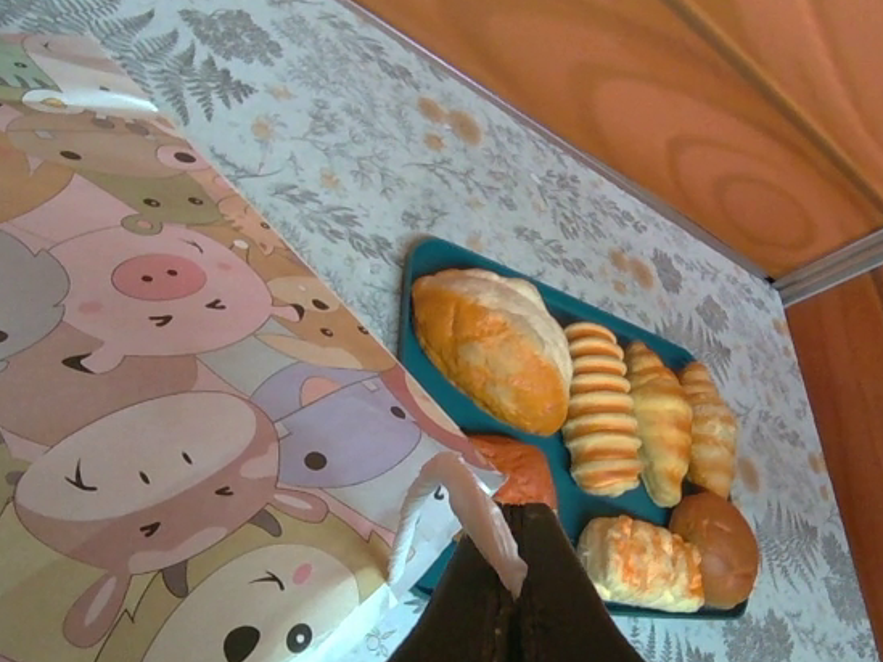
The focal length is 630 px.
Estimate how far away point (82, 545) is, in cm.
13.2
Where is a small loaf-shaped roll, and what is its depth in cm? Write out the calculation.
Position in the image: (639, 564)
Opposite edges: (635, 605), (649, 525)
Apparent size = √((649 - 635)² + (605 - 525)²) = 81 px
Actual size ≈ 5.7 cm
Distance = focal length × actual size / apparent size = 630 × 5.7 / 81 = 44.3 cm
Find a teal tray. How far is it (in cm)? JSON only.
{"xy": [431, 256], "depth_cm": 50.1}
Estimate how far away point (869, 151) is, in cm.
79.0
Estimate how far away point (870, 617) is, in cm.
75.7
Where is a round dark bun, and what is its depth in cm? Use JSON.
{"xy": [708, 521], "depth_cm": 52.9}
